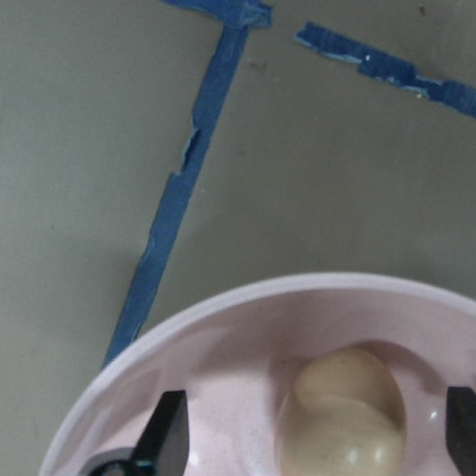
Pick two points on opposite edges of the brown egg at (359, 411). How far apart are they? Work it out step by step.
True span ≈ 4.0 cm
Edge pixels: (281, 411), (404, 411)
Span in pixels = 404 − 281 = 123 px
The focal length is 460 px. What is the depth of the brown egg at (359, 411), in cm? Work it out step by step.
Depth = focal length × true span / span in pixels = 460 × 4.0 / 123 = 15.0 cm
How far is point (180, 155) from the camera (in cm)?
17.0
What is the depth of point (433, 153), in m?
0.170
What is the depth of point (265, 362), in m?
0.168
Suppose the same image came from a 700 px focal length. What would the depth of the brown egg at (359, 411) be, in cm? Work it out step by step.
Depth = focal length × true span / span in pixels = 700 × 4.0 / 123 = 22.8 cm
